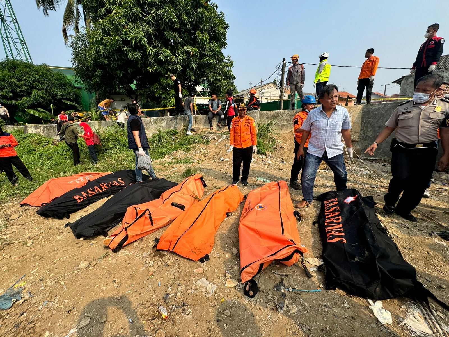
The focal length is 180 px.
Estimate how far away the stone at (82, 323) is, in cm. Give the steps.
Edge pixels: (77, 328), (89, 317)
Physical span ≈ 14.2 cm
Apparent span = √((89 − 77)² + (328 − 317)²) = 16 px
Depth = focal length × physical span ÷ apparent span = 180 × 14.2 ÷ 16 = 159.8 cm
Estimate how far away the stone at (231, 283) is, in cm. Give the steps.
Edge pixels: (225, 282), (237, 282)
Physical span ≈ 12.3 cm
Apparent span = 237 − 225 = 12 px
Depth = focal length × physical span ÷ apparent span = 180 × 12.3 ÷ 12 = 184.5 cm
